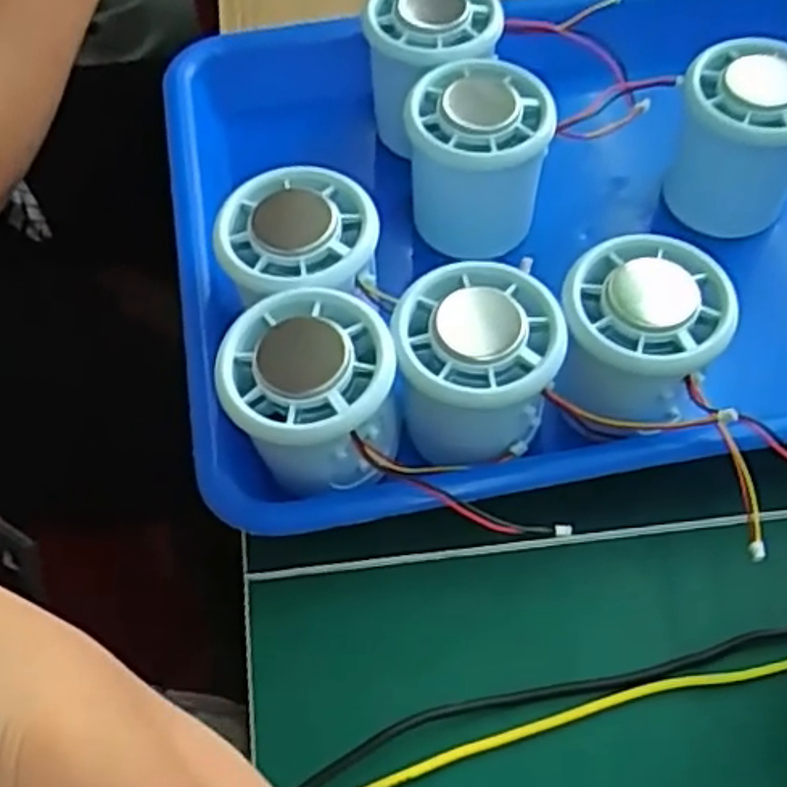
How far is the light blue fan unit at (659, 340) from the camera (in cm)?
31.1
